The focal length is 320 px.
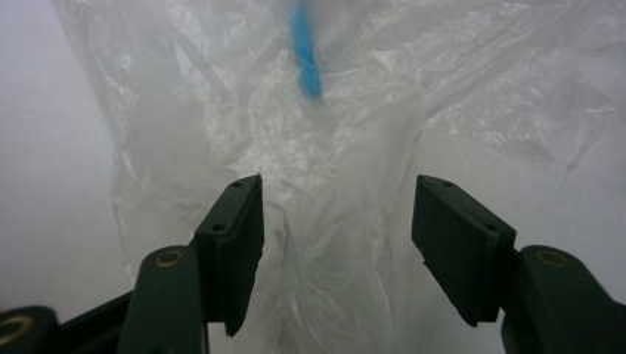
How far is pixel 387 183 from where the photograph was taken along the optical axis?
5.43 inches

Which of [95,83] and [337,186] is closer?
[337,186]

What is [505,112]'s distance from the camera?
0.475ft

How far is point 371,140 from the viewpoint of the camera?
0.474ft

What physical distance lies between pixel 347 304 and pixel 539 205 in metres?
0.09

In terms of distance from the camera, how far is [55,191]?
0.482ft

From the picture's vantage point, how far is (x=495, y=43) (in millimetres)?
156

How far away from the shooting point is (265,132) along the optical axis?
149mm

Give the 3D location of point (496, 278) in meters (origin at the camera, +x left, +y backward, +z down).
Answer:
(-0.041, -0.070, 0.022)

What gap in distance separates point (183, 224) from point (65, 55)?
121 mm

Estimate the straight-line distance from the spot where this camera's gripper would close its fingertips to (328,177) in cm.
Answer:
2.8

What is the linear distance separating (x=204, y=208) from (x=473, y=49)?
5.83 inches

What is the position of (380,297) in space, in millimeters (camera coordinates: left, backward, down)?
(-26, -124, 46)

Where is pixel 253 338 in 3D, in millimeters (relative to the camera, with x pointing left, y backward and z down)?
(23, -122, 62)

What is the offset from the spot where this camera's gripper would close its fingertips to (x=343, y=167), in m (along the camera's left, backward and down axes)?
(-0.004, -0.028, -0.012)

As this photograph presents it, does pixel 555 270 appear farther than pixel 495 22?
No

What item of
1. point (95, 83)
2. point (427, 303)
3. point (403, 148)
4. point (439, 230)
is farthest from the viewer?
point (95, 83)

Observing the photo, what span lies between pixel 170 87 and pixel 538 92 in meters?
0.18

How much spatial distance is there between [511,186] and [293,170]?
93mm

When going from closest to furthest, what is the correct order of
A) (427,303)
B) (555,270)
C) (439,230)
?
(555,270), (439,230), (427,303)

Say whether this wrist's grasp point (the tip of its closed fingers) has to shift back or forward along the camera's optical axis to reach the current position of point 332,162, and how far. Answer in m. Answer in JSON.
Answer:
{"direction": "forward", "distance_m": 0.029}

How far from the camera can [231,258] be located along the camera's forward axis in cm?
7.1

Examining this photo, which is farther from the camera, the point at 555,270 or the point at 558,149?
the point at 558,149

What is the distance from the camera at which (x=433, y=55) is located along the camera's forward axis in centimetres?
15.6

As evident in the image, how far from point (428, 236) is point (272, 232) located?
0.217 ft

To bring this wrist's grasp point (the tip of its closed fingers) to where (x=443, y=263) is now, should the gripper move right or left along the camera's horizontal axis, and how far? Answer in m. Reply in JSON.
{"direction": "right", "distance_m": 0.026}

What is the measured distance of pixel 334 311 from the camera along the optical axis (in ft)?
0.40
